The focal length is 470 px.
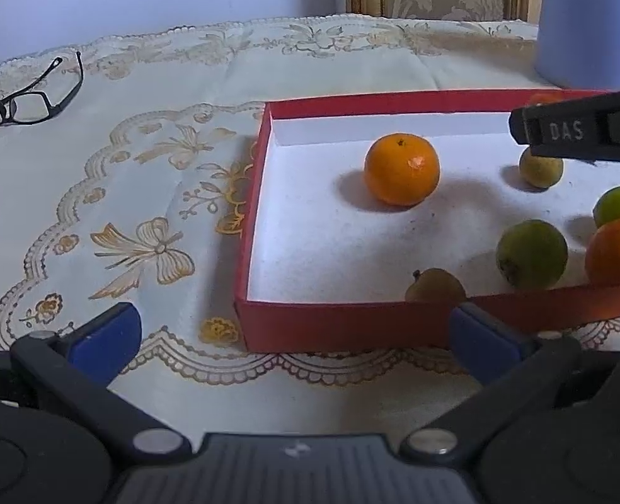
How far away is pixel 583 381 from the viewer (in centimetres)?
8.3

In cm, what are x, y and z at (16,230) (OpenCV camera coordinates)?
(-20.2, -0.9, 27.9)

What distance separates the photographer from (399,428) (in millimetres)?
172

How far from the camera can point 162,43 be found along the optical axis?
581 millimetres

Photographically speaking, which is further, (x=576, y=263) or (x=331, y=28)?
(x=331, y=28)

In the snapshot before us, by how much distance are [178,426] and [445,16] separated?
943 mm

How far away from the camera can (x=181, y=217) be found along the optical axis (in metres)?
0.28

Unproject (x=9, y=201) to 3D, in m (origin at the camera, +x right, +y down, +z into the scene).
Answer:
(-0.230, -0.032, 0.306)

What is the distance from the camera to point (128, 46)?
58.9cm

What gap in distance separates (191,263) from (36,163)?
0.21 meters

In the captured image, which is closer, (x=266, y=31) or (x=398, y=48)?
(x=398, y=48)

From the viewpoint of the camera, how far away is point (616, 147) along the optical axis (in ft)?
0.38

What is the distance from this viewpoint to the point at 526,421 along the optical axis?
6.5cm

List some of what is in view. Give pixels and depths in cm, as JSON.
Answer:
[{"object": "orange", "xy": [401, 169], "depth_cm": 25.2}, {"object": "small pear", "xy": [434, 286], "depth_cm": 19.1}, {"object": "white floor", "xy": [328, 261], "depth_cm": 24.3}]

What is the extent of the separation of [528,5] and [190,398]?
1036mm

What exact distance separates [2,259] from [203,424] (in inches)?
7.27

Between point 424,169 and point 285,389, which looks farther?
point 424,169

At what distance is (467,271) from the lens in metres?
0.23
